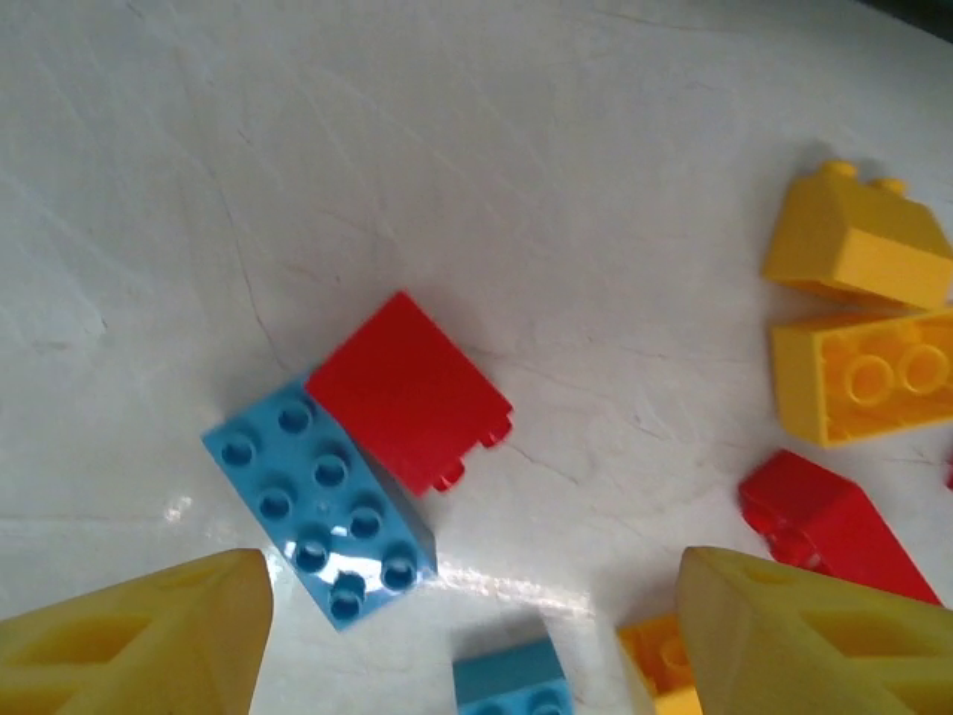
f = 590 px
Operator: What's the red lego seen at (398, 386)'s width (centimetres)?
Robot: 3.8 centimeters
